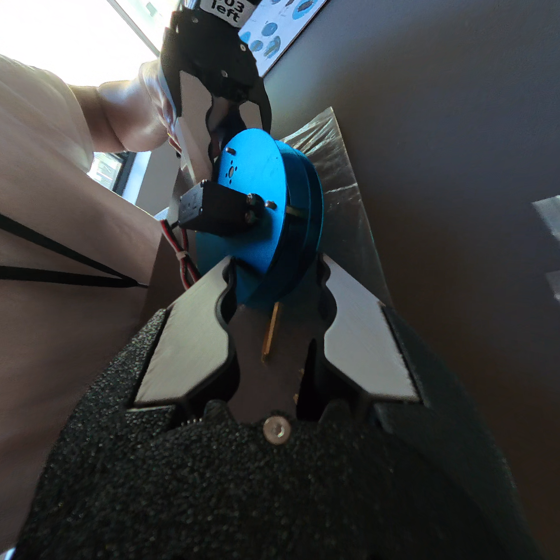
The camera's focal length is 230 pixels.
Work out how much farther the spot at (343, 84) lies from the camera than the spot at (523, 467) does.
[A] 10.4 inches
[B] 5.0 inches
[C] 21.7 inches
B
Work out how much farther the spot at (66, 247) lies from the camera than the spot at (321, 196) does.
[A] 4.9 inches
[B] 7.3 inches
A
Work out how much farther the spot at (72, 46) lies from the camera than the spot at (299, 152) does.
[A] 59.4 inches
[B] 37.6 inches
A
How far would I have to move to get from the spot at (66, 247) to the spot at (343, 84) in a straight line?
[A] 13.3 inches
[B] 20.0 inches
A
